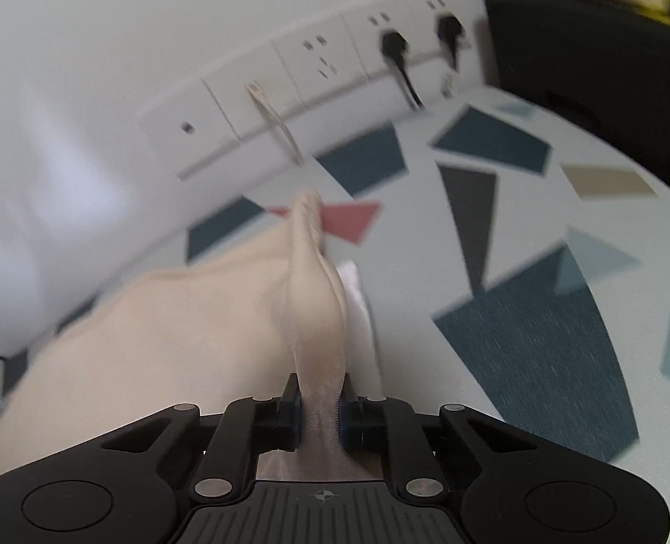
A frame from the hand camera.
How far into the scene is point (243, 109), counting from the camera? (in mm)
It's 377 millimeters away.
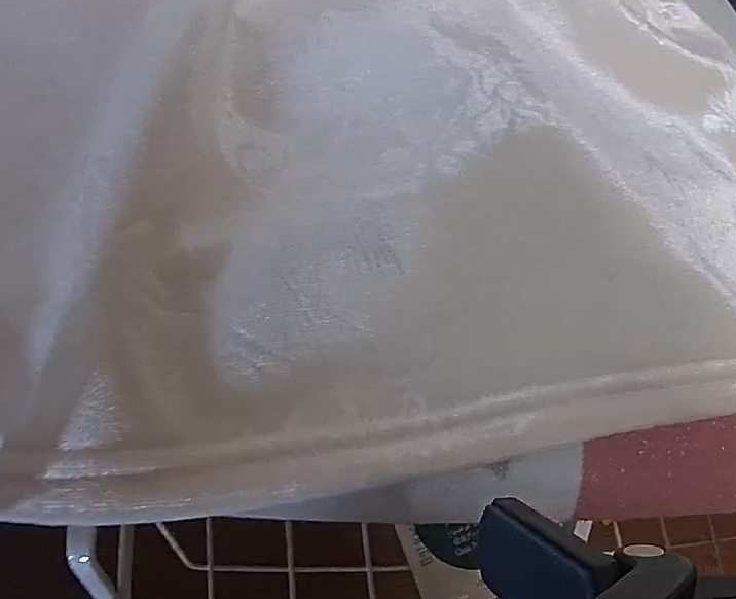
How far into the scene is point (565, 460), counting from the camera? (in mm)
It's 201 millimeters away.
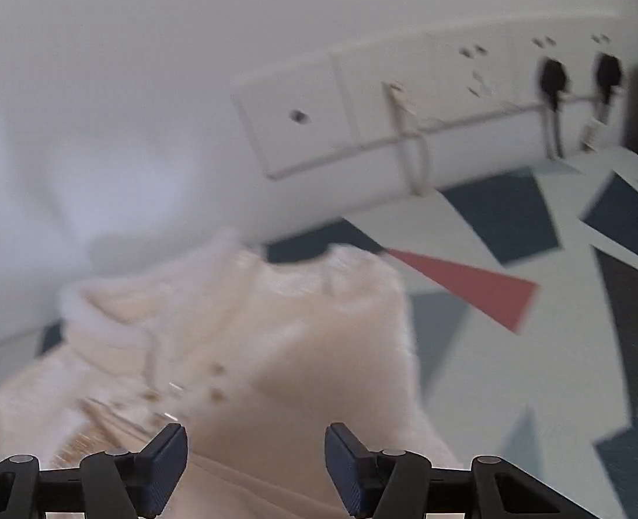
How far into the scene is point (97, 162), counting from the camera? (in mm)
It's 346 millimeters away.
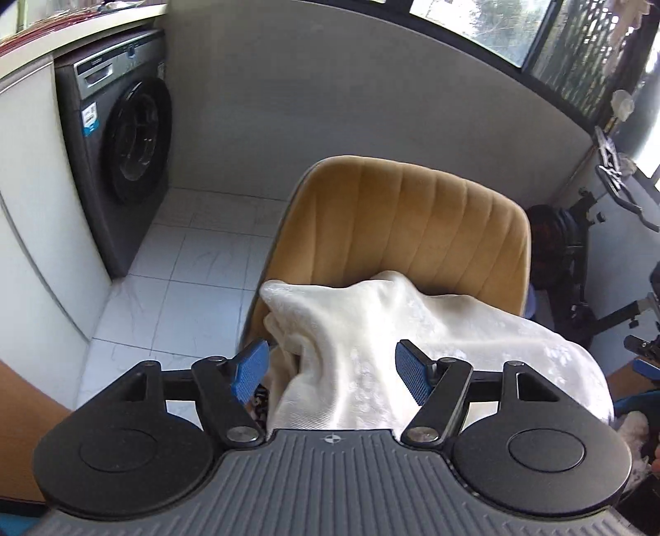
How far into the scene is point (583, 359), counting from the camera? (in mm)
It's 338 millimeters away.
